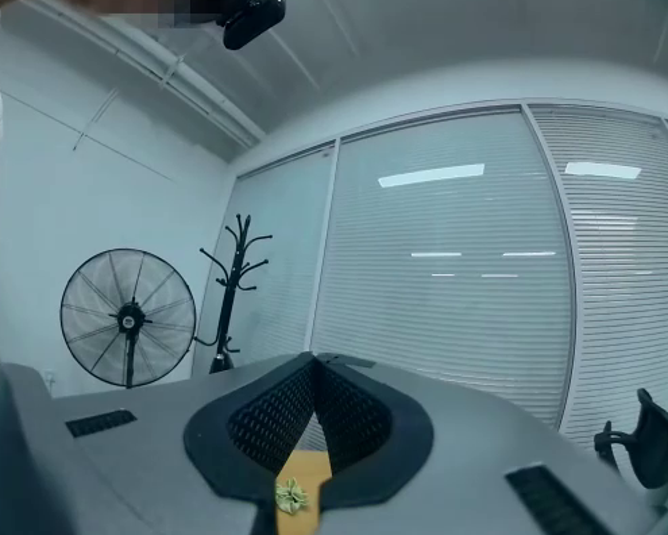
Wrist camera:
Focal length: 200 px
Question: What's the z-distance of point (375, 65) from the camera?
a: 0.7 ft
b: 2.2 ft
c: 3.7 ft
d: 1.3 ft
Answer: c

Question: Point (263, 80) — depth?
a: 2.2 ft
b: 20.0 ft
c: 9.5 ft
d: 4.5 ft
Answer: d

Question: Depth estimate for point (462, 145), please.
a: 2.5 ft
b: 4.0 ft
c: 1.6 ft
Answer: a

Question: Depth to point (181, 126), please.
a: 4.2 ft
b: 0.9 ft
c: 9.2 ft
d: 1.9 ft
Answer: a

Question: What depth does the camera see point (428, 164) at?
a: 2.7 ft
b: 1.3 ft
Answer: a

Question: How much is the distance from point (242, 74) to point (181, 126)?
a: 23.2 ft
b: 2.7 ft
c: 11.3 ft
d: 5.5 ft
Answer: b

